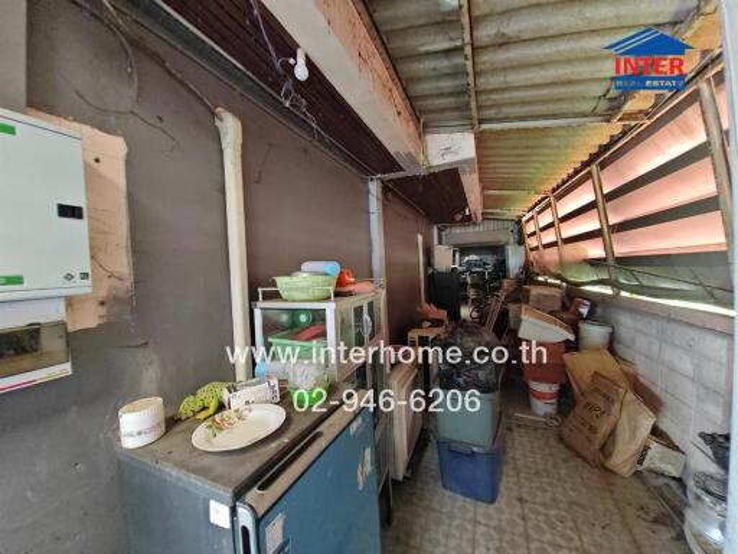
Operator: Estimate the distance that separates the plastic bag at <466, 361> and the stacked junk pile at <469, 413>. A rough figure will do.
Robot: In the real scene, the plastic bag at <466, 361> and the stacked junk pile at <469, 413> are separated by 29cm, point to point.
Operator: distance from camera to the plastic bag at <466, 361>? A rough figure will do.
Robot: Relative to the camera, the plastic bag at <466, 361> sits at a depth of 204cm.
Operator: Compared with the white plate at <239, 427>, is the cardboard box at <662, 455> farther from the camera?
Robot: Yes.
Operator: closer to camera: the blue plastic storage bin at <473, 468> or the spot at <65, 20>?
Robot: Depth-wise, of the blue plastic storage bin at <473, 468> and the spot at <65, 20>, the nearer is the spot at <65, 20>.
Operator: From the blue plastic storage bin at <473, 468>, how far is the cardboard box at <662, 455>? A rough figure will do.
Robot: Taking depth into account, the blue plastic storage bin at <473, 468> and the cardboard box at <662, 455> are 117cm apart.
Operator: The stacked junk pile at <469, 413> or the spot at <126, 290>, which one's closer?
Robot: Between the spot at <126, 290> and the stacked junk pile at <469, 413>, the one more in the foreground is the spot at <126, 290>.
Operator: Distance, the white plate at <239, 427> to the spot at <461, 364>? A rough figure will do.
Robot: The direct distance between the white plate at <239, 427> and the spot at <461, 364> works out to 136cm.
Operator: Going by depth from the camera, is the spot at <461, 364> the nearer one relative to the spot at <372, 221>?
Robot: Yes.
